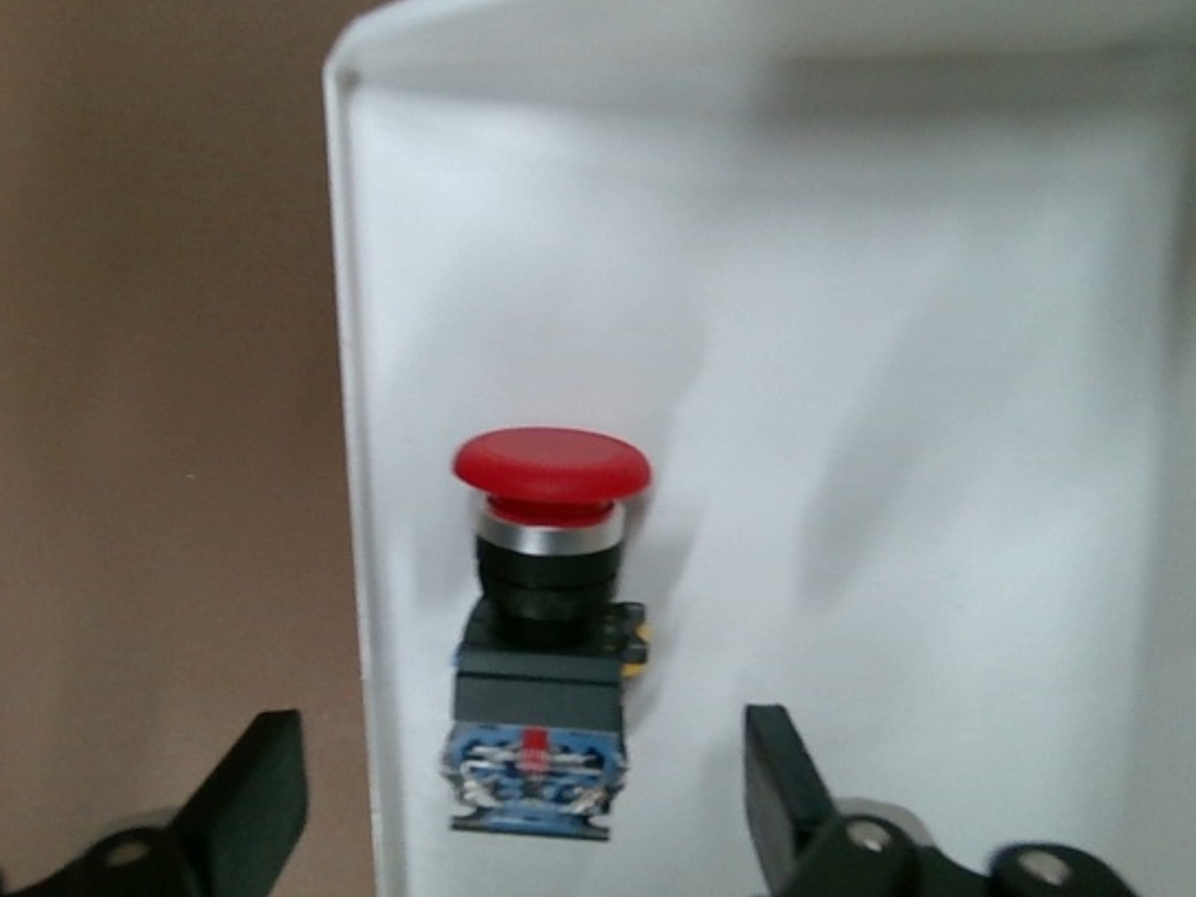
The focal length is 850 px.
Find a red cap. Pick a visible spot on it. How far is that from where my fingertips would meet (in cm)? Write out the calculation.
Where the fingertips would meet: at (522, 731), depth ≈ 16.4 cm
Red cap: at (552, 478), depth ≈ 16.1 cm
Forward = object depth − fingertip depth = 16.1 − 16.4 = -0.3 cm
Right of the fingertips ≈ 0.6 cm
Down from the fingertips ≈ -4.9 cm
Distance = √(forward² + right² + down²) = √((-0.3)² + 0.6² + (-4.9)²) = 4.9 cm
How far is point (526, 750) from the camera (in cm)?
16.3
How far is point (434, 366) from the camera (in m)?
0.184
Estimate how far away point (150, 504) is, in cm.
34.9
